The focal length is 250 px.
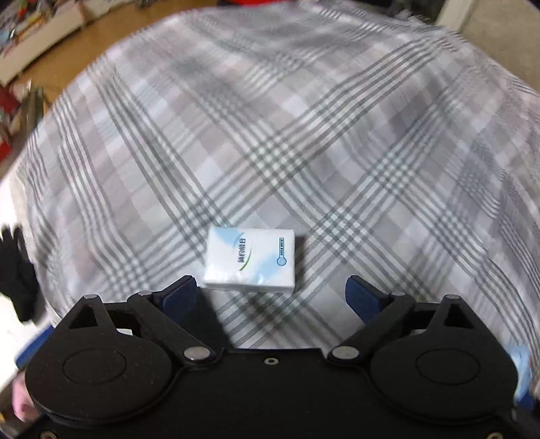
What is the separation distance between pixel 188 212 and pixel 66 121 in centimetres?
29.0

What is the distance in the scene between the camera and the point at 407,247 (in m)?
0.221

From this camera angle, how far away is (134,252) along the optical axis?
21.6 cm

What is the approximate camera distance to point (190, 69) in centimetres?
27.4

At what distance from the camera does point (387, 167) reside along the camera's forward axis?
10.06 inches

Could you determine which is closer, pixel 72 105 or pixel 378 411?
pixel 378 411

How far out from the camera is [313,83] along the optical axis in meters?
0.253

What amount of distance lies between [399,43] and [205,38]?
11.90 inches

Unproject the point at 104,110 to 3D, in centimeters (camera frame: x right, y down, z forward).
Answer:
(-23.2, -15.2, 26.5)

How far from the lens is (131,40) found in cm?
29.6

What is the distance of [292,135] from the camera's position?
242 mm

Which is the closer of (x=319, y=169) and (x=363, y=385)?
(x=363, y=385)

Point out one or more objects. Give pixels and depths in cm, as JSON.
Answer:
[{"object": "tissue pack", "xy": [250, 259], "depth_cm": 19.3}, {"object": "checked bedspread", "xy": [304, 135], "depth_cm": 24.3}]

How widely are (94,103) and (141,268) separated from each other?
0.262m

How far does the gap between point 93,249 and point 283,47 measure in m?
0.342

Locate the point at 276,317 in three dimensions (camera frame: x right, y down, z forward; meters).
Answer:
(0.004, 0.080, 0.199)

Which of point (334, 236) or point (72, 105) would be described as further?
point (72, 105)

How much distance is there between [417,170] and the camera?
0.835 feet
